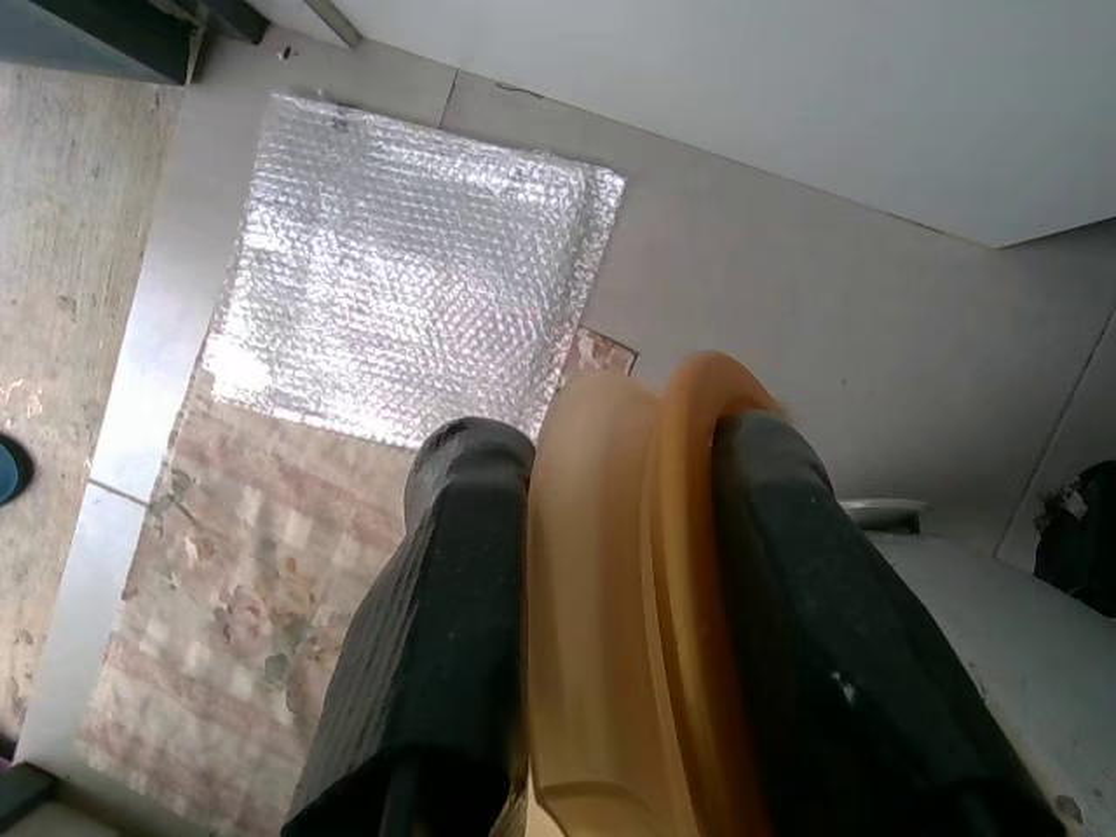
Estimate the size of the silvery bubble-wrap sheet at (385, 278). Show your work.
Physical span: about 32.5 cm
Endpoints: (239, 243), (576, 325)
Span in pixels = sqrt((576 - 239)^2 + (325 - 243)^2) = 347 px
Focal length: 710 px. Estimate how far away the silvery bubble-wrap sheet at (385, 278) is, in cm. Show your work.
Depth = focal length * physical span / span in pixels = 710 * 32.5 / 347 = 66.5 cm
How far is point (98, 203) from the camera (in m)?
0.70
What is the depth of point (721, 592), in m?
0.07
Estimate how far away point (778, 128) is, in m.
0.49
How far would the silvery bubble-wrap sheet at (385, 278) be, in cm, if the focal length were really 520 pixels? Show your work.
Depth = focal length * physical span / span in pixels = 520 * 32.5 / 347 = 48.7 cm
